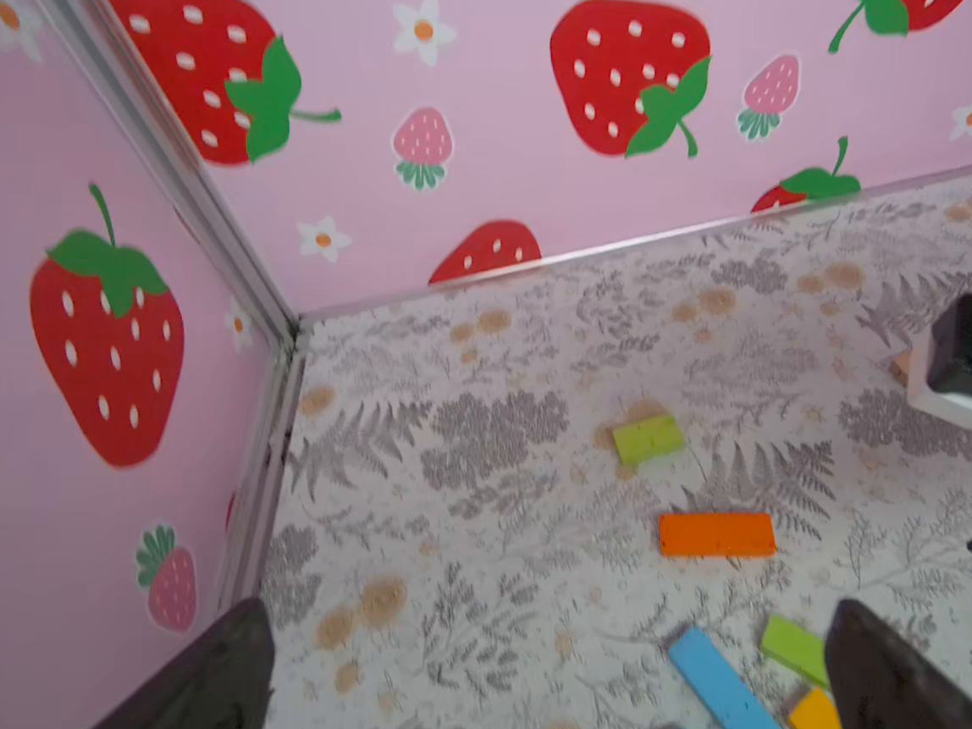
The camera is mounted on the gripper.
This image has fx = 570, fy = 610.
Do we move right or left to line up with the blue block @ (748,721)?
right
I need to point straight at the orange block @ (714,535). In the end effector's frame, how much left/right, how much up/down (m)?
0.127 right, 0.273 down
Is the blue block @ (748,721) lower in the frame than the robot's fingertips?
yes
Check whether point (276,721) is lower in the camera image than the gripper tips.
yes
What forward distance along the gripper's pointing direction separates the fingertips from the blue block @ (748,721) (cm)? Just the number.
15.1
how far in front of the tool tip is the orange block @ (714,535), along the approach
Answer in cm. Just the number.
26.1
